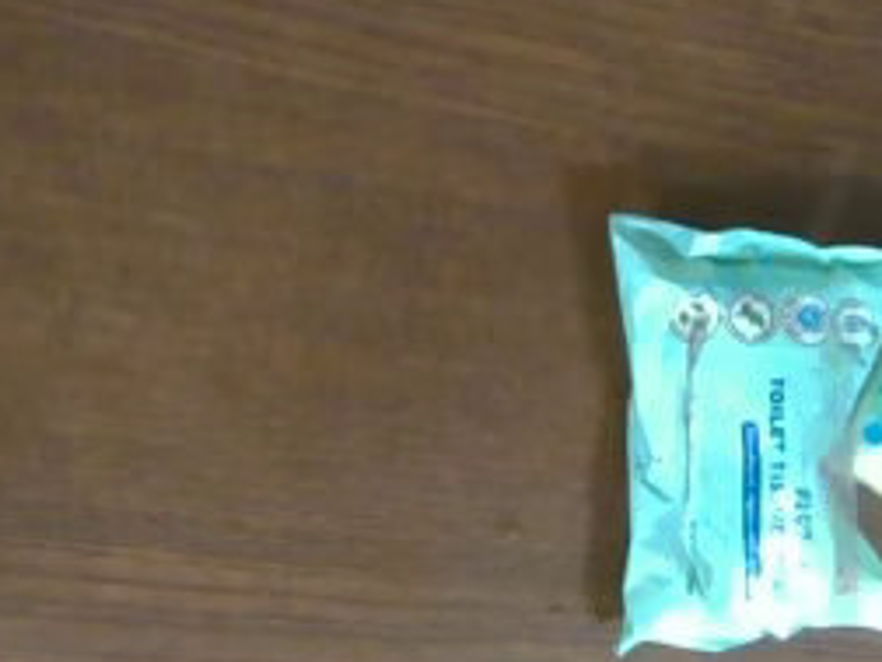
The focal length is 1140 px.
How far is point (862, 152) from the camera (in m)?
0.339
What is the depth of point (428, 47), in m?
0.325
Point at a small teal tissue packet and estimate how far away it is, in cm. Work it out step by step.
Pixel: (754, 306)
Endpoints: (759, 232), (769, 635)
Apparent size = √((769 - 759)² + (635 - 232)²) = 403 px
Real size ≈ 11.1 cm
Distance = focal length · real size / apparent size = 1140 · 11.1 / 403 = 31.4 cm
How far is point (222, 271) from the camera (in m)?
0.320
